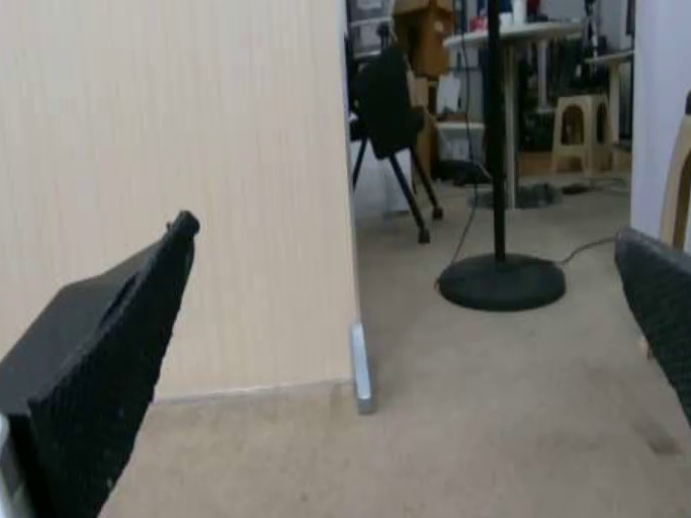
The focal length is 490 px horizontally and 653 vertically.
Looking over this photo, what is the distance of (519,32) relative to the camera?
8.682 feet

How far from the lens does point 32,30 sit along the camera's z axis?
1.065 meters

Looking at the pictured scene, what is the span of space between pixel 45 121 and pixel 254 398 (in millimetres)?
643

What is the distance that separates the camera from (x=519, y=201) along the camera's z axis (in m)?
2.685

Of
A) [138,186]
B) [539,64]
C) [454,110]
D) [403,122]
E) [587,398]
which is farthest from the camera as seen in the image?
[539,64]

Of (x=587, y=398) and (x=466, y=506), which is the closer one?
(x=466, y=506)

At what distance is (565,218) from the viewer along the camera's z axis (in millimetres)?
2324

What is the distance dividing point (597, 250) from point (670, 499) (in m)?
1.249

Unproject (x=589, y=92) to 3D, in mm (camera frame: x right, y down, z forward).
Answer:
(2409, -1231, 4714)

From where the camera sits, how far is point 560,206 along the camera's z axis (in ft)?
8.336

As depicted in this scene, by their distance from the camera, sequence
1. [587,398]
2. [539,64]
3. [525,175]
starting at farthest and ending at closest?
[539,64] → [525,175] → [587,398]

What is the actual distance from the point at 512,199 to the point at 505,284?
4.075ft

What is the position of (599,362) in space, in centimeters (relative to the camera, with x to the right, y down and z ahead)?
(59.7, 18.2, 112.4)

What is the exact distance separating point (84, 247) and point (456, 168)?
2.645 metres

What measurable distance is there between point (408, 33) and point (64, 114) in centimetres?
351.8

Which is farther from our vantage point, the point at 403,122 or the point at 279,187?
the point at 403,122

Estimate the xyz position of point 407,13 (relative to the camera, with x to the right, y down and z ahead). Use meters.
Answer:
(0.540, -1.589, 4.217)

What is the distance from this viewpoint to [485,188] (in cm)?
316.0

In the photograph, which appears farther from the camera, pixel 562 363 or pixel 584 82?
pixel 584 82

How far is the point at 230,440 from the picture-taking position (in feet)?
3.341

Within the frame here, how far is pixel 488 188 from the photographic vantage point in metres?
3.157

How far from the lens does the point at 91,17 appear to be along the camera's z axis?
106.2 centimetres

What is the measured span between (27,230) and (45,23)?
1.111ft
